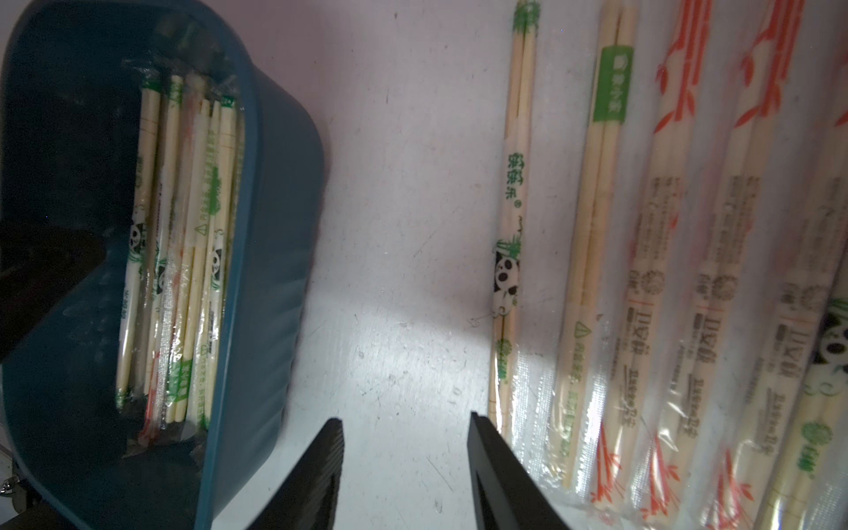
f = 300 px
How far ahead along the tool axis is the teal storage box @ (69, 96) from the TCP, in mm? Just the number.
133
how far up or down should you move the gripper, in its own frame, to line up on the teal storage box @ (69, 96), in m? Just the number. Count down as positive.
-0.093
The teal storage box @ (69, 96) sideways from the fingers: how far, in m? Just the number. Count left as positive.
0.204
